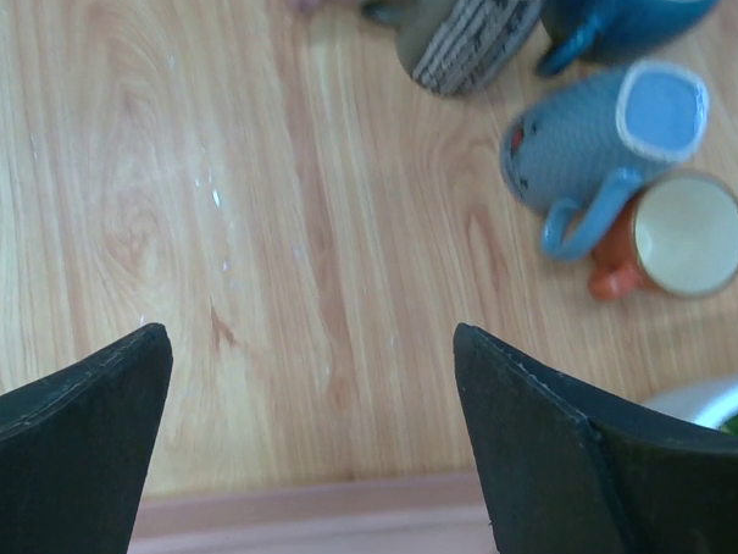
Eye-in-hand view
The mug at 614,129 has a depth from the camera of 23 centimeters.
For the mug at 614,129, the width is 7 centimeters.
